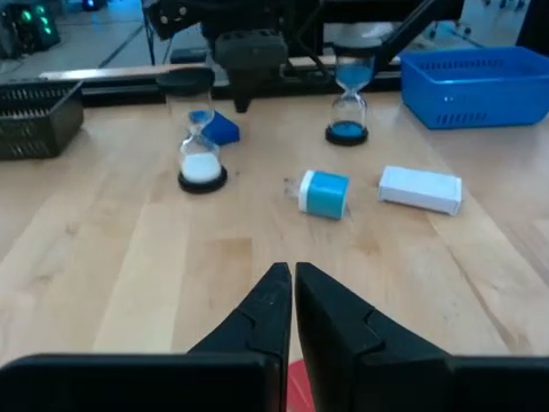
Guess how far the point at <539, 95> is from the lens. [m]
0.392 m
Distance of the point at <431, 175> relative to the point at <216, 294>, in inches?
7.9 in
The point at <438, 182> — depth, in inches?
12.0 in
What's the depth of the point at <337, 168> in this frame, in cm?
35.9 cm
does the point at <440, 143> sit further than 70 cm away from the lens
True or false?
false
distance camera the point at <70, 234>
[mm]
288 mm
